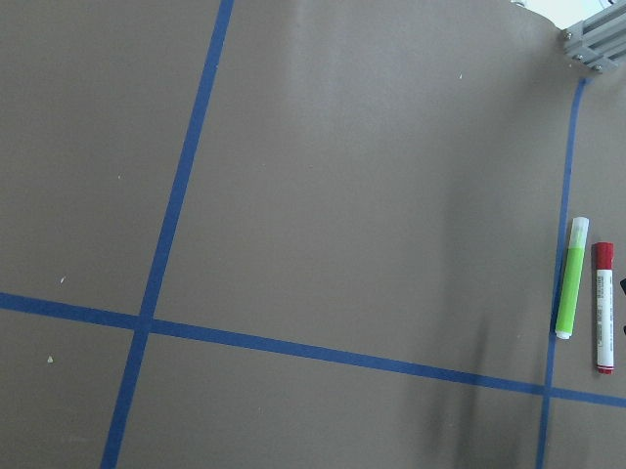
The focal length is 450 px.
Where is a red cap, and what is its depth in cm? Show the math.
Pixel: (603, 248)
Edge pixels: (604, 242), (604, 269)
Size in the image = 269 - 242 = 27 px
Real size ~ 3.0 cm
Depth = focal length * real size / size in the image = 450 * 3.0 / 27 = 50.0 cm
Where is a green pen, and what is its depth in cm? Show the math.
Pixel: (563, 329)
Edge pixels: (562, 338), (581, 217)
Size in the image = sqrt((581 - 562)**2 + (338 - 217)**2) = 122 px
Real size ~ 13.7 cm
Depth = focal length * real size / size in the image = 450 * 13.7 / 122 = 50.5 cm
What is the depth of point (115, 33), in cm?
33.6
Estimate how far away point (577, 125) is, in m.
0.517
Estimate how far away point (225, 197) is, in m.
0.358
